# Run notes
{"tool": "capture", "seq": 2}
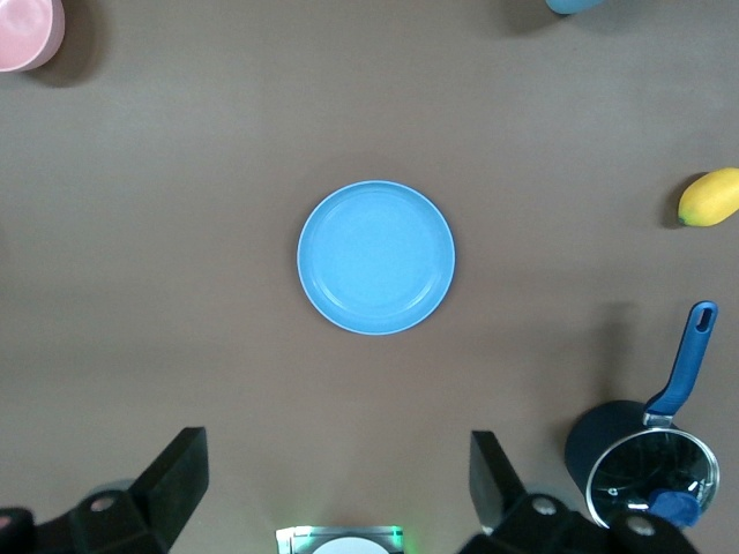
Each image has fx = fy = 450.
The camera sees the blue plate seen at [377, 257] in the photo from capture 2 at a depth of 582 mm.
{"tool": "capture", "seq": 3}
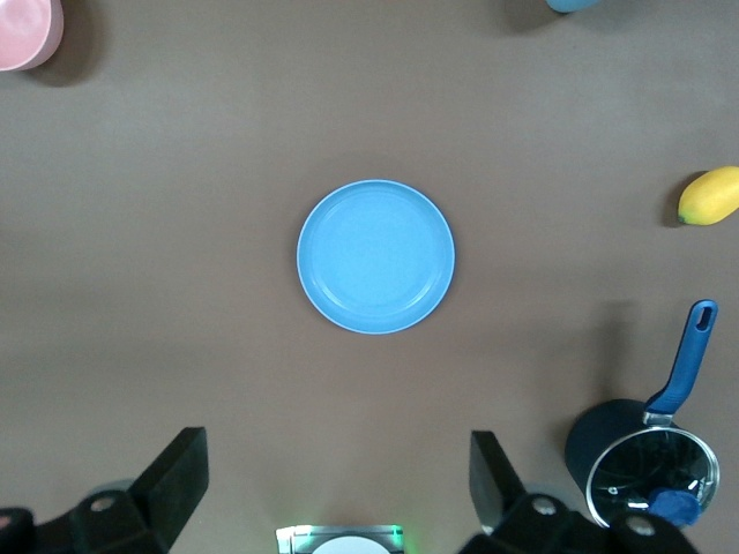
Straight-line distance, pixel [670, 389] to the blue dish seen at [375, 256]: 398 mm.
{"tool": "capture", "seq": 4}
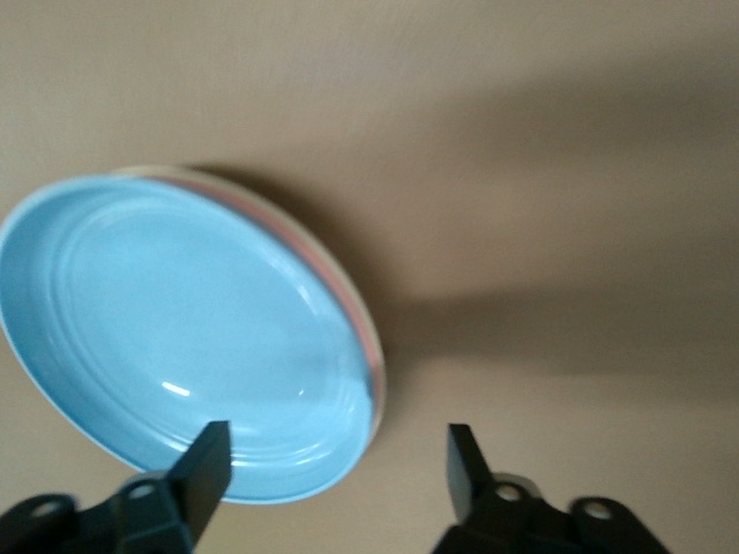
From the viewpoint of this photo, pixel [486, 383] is 227 mm away.
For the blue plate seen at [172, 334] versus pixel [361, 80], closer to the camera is pixel [361, 80].
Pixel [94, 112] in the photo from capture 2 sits 543 mm from the camera.
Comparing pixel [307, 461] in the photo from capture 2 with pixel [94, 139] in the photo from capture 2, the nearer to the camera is pixel [94, 139] in the photo from capture 2.
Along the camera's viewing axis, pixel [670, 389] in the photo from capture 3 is 542 mm out.
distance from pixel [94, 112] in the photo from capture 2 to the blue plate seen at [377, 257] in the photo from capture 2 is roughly 392 mm
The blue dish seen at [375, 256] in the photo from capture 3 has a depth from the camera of 581 mm.
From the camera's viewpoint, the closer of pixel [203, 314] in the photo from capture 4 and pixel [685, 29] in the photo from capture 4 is pixel [685, 29] in the photo from capture 4.
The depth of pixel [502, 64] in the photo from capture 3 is 534 mm.
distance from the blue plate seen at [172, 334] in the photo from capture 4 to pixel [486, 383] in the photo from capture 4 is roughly 172 mm
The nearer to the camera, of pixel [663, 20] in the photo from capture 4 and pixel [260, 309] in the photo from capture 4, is pixel [663, 20] in the photo from capture 4.
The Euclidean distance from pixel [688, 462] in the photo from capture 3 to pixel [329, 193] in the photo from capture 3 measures 567 mm.
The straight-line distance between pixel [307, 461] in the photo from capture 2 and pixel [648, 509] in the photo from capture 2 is 455 mm.
